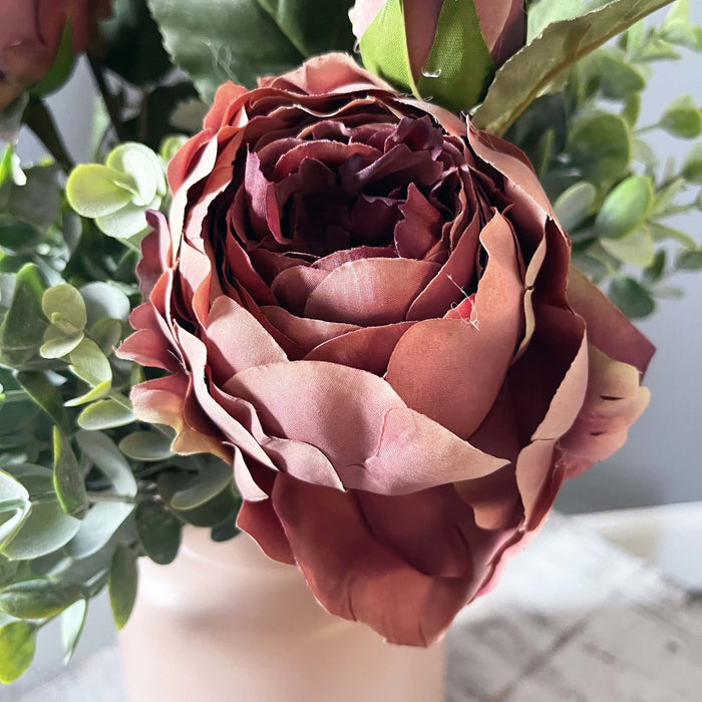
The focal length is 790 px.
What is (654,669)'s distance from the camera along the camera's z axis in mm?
450

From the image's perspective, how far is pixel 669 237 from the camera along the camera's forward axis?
0.93ft

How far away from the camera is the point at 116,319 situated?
0.73ft

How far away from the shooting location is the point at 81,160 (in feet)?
1.79

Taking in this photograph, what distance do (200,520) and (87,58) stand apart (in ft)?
0.54

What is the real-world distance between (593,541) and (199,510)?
38cm

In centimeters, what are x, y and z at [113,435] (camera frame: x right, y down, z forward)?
(-8, 3, 26)

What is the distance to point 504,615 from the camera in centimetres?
48

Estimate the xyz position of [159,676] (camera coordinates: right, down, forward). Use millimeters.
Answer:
(-77, 131, 317)

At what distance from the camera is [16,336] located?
211 mm

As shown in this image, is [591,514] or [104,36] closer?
[104,36]

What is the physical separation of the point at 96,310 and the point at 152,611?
0.45 ft

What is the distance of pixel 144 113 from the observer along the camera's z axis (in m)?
0.29

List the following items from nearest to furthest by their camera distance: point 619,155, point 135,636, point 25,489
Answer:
1. point 25,489
2. point 619,155
3. point 135,636

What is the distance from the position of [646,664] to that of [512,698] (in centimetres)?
9

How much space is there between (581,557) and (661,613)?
6 centimetres

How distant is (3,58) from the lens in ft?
0.75

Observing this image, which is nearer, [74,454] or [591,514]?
[74,454]

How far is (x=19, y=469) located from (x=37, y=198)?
80 mm

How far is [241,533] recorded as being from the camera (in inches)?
11.0

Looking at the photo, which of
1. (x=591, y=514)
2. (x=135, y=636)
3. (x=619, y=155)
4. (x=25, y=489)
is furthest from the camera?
(x=591, y=514)

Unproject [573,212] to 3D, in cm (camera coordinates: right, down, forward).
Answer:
(7, -4, 25)
